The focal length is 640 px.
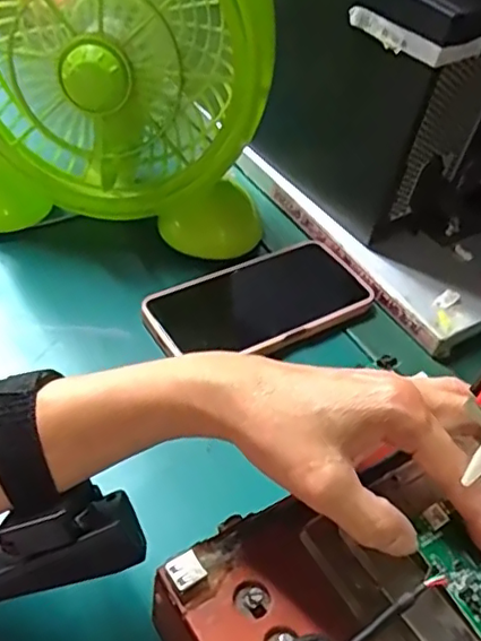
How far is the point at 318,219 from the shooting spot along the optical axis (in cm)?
55.2

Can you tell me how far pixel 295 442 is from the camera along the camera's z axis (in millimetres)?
236

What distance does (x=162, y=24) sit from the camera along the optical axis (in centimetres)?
43.8

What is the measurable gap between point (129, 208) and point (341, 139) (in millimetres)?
177

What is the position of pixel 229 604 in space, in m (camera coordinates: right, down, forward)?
(-0.005, 0.120, 0.259)

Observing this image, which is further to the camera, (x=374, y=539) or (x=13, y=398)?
(x=13, y=398)

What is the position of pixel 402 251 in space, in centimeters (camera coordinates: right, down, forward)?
(13.3, -5.5, 54.0)

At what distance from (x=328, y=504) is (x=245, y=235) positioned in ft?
1.104

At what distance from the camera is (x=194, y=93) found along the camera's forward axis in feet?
1.831

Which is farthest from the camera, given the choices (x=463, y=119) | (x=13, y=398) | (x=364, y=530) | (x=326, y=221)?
(x=326, y=221)

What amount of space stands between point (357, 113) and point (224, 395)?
339mm

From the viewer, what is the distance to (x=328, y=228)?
550 millimetres

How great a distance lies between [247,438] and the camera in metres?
0.242

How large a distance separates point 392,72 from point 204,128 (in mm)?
157

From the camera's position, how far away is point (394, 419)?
239mm

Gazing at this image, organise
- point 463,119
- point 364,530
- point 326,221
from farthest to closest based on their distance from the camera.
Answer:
1. point 326,221
2. point 463,119
3. point 364,530

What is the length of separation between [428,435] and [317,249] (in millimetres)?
319

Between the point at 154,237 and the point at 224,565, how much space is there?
32.9cm

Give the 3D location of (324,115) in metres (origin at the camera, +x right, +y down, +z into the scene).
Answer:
(0.064, -0.157, 0.509)

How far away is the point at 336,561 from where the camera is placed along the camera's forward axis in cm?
27.9

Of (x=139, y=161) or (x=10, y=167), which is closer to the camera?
(x=10, y=167)

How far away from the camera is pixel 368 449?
0.794 feet

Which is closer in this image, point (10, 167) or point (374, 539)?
point (374, 539)
